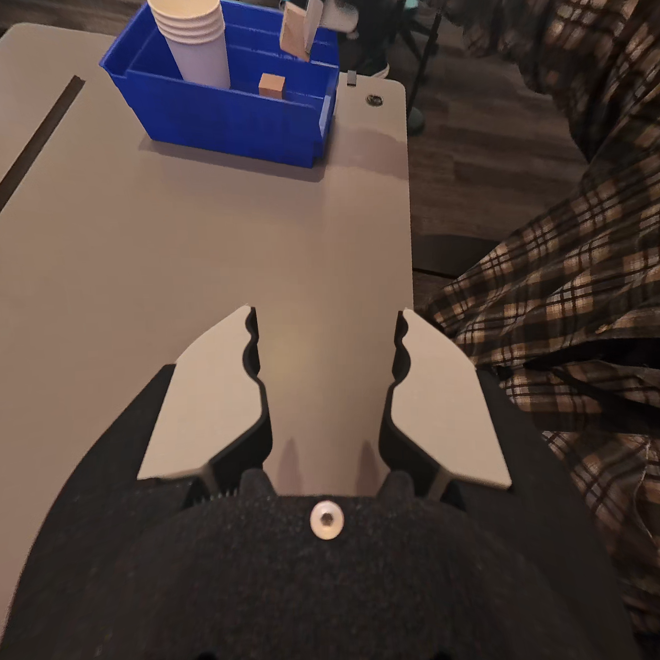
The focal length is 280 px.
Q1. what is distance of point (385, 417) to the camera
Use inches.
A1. 3 in

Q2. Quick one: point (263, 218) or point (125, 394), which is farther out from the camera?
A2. point (263, 218)

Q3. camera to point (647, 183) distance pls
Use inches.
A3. 11 in

